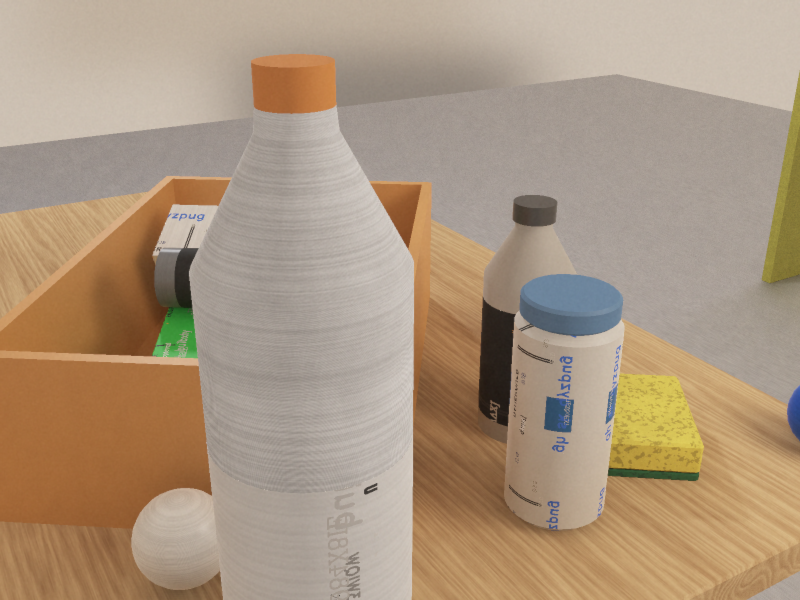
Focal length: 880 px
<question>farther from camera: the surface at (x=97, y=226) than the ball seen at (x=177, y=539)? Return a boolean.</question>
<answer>True</answer>
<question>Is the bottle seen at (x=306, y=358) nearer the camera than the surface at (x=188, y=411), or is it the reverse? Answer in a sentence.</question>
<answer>Comparing how far the bottle seen at (x=306, y=358) and the surface at (x=188, y=411) are from the camera, the nearer is the bottle seen at (x=306, y=358).</answer>
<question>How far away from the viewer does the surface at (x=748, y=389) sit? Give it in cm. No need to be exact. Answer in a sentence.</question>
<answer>The surface at (x=748, y=389) sits 72 centimeters from the camera.</answer>
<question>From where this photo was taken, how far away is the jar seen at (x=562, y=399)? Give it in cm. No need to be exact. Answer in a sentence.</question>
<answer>The jar seen at (x=562, y=399) has a depth from the camera of 51 centimeters.</answer>
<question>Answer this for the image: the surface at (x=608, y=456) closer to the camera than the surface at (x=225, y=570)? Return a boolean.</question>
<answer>False</answer>
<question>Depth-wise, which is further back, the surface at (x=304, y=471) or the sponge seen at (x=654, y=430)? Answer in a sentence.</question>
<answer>Given the surface at (x=304, y=471) and the sponge seen at (x=654, y=430), the farther one from the lens is the sponge seen at (x=654, y=430).</answer>
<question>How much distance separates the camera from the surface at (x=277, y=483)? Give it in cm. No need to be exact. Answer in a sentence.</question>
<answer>Relative to the camera, the surface at (x=277, y=483) sits at a depth of 34 centimeters.</answer>
